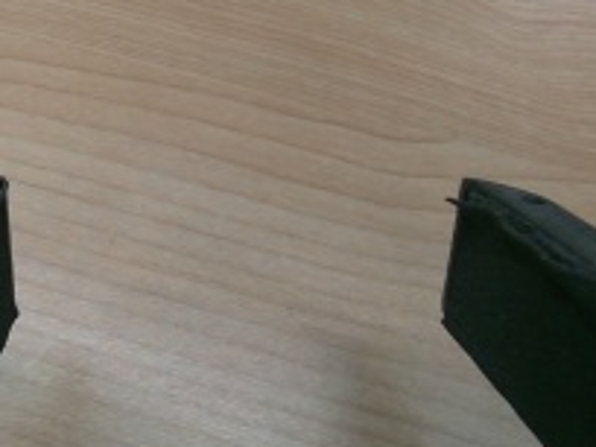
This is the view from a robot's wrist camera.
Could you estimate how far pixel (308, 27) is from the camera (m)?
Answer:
Pixel (308, 27) sits about 0.173 m away.
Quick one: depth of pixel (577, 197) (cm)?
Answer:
Approximately 16.0 cm.
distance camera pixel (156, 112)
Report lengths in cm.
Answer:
Pixel (156, 112) sits about 15.3 cm away.
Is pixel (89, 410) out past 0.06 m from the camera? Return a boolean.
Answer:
true
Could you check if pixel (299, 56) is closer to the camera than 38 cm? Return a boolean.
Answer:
true
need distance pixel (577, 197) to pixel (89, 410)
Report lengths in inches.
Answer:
Close to 4.7 in.
